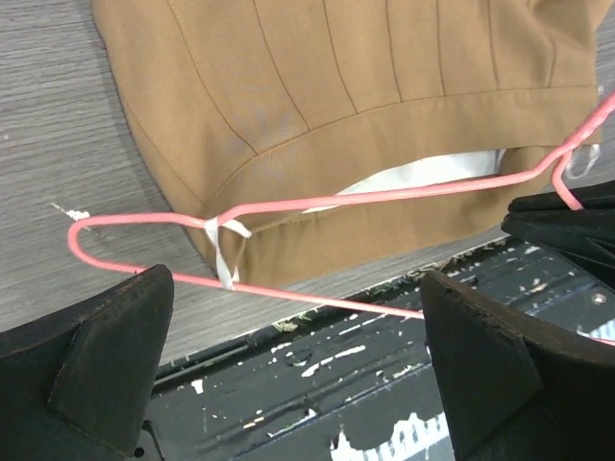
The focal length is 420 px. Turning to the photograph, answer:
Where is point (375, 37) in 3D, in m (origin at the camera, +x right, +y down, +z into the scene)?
(0.044, -0.125, 0.271)

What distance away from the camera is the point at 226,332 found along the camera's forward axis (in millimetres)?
264

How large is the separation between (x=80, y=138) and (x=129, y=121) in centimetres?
3.0

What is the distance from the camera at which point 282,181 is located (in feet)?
0.797

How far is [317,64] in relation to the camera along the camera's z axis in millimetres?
255

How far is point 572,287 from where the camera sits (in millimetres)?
367

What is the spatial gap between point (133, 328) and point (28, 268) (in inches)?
6.11

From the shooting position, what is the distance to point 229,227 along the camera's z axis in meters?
0.226

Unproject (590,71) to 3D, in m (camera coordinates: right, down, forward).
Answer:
(0.208, -0.117, 0.304)

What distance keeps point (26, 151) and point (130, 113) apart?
5.8cm

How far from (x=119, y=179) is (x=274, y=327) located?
134mm

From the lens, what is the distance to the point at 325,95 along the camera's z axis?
26.0cm

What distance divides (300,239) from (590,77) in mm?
247

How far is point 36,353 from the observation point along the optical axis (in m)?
0.070

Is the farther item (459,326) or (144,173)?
(144,173)

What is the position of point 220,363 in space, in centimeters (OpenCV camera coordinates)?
(-5.6, 8.6, 26.6)

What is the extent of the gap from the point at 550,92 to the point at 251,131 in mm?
223

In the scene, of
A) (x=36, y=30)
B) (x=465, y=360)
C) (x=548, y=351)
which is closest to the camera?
(x=548, y=351)

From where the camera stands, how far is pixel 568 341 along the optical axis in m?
0.077

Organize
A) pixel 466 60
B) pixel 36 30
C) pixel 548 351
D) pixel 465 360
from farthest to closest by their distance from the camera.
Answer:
pixel 466 60, pixel 36 30, pixel 465 360, pixel 548 351

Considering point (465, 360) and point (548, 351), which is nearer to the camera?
point (548, 351)

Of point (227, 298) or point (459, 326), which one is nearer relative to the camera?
point (459, 326)

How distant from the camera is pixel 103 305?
0.100 metres
